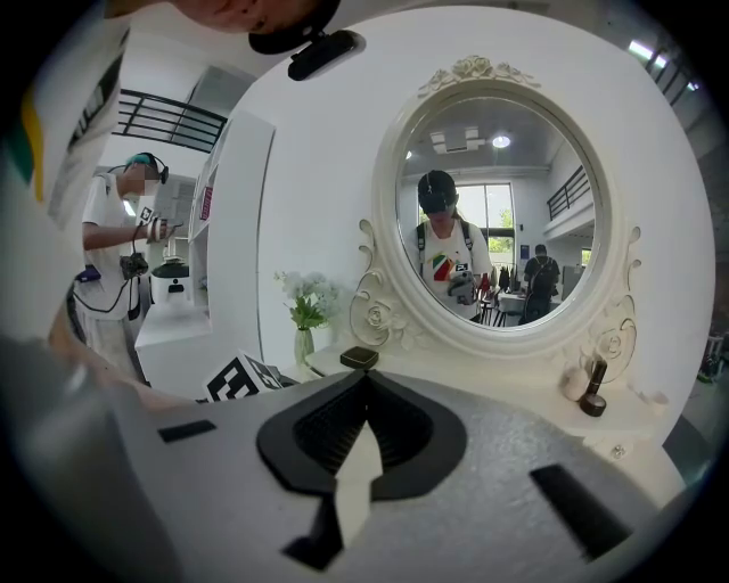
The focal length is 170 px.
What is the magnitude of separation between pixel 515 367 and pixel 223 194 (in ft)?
3.834

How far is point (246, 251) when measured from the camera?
74.3 centimetres

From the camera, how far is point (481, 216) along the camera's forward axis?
0.312 m

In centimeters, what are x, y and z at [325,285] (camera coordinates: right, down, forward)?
(-10.1, -0.3, 40.7)

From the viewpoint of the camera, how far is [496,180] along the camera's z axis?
0.953 feet

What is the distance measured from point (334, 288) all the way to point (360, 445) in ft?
1.108

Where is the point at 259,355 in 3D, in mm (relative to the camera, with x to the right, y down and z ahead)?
(-597, 385, 819)

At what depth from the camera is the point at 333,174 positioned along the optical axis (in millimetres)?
485

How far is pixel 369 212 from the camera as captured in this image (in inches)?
16.30

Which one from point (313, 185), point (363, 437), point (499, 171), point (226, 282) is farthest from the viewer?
point (226, 282)

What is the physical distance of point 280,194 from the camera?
65.8 centimetres

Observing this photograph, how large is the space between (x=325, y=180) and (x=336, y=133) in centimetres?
18.5

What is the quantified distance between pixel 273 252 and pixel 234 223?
0.268m

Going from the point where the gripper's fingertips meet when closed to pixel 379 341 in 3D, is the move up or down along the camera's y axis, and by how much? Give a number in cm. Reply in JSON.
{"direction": "down", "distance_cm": 8.0}

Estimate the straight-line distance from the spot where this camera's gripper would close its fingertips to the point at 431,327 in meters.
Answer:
0.260

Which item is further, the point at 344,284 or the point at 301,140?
the point at 301,140

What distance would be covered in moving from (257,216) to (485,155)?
973 mm

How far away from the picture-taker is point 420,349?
0.354 m

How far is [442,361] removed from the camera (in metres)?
0.329

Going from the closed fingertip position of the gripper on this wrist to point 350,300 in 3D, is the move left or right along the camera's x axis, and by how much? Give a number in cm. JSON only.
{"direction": "left", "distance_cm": 3.8}

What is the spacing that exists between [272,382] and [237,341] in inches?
31.20

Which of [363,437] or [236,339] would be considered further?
[236,339]

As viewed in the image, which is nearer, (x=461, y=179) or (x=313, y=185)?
(x=461, y=179)

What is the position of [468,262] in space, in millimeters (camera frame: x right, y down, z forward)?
(209, -49, 319)

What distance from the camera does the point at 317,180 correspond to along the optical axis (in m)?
0.525

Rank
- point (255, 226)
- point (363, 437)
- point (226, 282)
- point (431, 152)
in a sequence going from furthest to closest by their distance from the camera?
point (255, 226)
point (226, 282)
point (431, 152)
point (363, 437)

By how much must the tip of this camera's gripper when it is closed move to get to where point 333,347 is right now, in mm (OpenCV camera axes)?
(-80, 106, 318)
